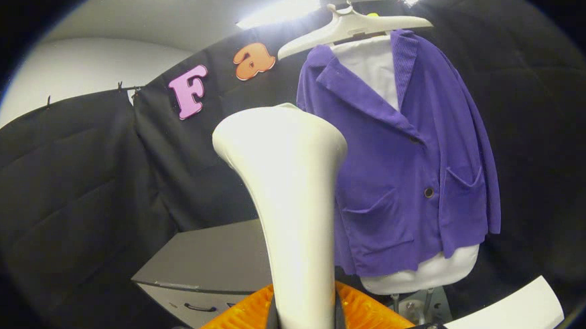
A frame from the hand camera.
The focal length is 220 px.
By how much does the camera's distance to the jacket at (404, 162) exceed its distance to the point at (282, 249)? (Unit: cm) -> Roughly 30.0cm.
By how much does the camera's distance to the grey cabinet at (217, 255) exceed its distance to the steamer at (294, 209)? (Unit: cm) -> Roughly 36.9cm.
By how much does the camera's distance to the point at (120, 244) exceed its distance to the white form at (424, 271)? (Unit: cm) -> Roughly 40.7cm.
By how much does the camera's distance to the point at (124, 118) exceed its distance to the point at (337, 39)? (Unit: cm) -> Roughly 60.1cm.
